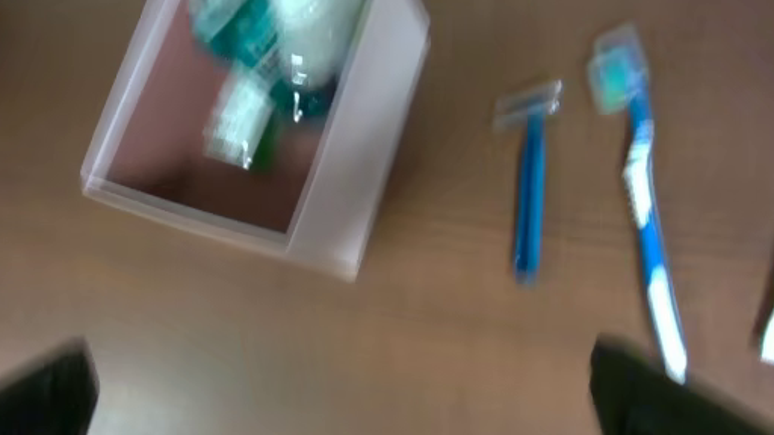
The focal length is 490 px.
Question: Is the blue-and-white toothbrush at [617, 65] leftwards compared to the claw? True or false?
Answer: False.

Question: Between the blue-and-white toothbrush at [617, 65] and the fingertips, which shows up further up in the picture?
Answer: The blue-and-white toothbrush at [617, 65].

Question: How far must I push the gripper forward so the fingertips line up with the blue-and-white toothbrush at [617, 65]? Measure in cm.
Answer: 24.7 cm.

